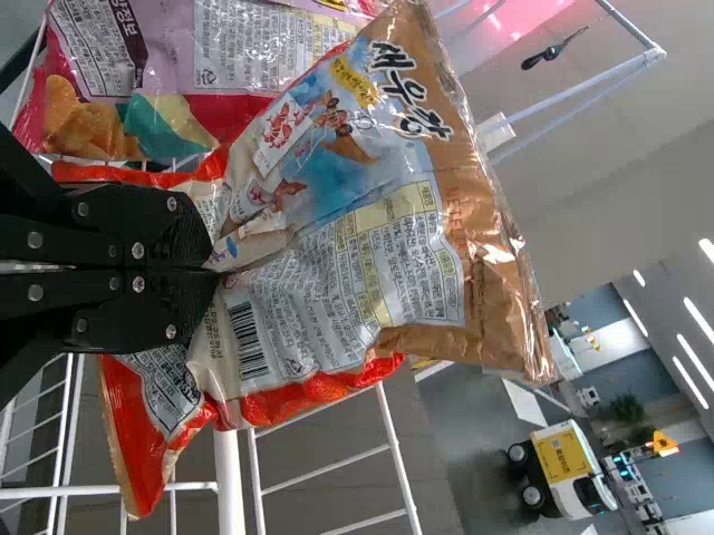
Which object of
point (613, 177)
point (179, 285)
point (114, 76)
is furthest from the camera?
point (613, 177)

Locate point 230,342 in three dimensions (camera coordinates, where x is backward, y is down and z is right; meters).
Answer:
(-0.167, 0.030, -0.050)

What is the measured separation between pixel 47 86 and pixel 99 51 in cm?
3.2

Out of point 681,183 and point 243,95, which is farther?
point 681,183

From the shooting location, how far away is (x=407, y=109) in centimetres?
16.9

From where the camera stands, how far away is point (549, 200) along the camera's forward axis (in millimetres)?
1267

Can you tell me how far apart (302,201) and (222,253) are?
38 millimetres

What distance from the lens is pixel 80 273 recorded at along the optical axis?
0.358 feet

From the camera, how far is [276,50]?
0.774ft

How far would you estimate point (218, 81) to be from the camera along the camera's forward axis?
23.1 cm

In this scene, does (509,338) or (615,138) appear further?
(615,138)

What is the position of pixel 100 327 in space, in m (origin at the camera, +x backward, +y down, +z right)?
(-0.116, 0.017, -0.069)

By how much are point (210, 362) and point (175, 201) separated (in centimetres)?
6.2

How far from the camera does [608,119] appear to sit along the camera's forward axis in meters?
1.253

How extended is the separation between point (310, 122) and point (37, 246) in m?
0.110

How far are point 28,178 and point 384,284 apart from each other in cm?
10.4

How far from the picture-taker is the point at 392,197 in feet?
0.521

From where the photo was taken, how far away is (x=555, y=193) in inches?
49.82

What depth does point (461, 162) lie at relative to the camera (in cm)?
16.3

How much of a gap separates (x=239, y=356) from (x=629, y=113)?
140.8cm

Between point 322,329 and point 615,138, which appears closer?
point 322,329

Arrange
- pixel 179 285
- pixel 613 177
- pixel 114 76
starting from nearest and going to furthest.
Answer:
pixel 179 285 → pixel 114 76 → pixel 613 177

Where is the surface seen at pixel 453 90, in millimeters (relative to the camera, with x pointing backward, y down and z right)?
(-175, -70, 37)
